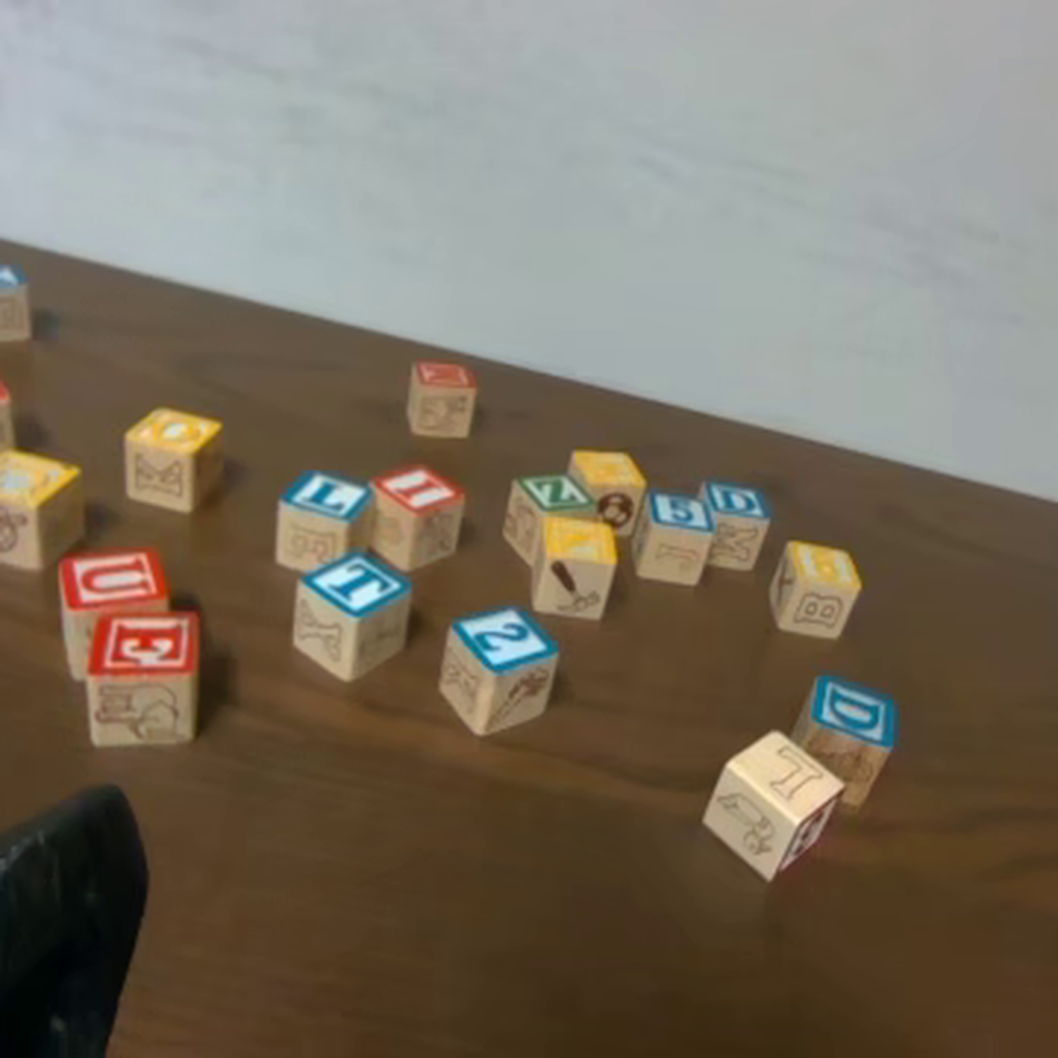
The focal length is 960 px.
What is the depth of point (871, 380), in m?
0.607
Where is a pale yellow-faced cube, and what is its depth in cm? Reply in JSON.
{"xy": [174, 456], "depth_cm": 39.2}
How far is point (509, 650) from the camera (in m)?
0.332
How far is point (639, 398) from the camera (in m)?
0.619
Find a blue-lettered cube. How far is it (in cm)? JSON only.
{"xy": [351, 592], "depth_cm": 33.8}
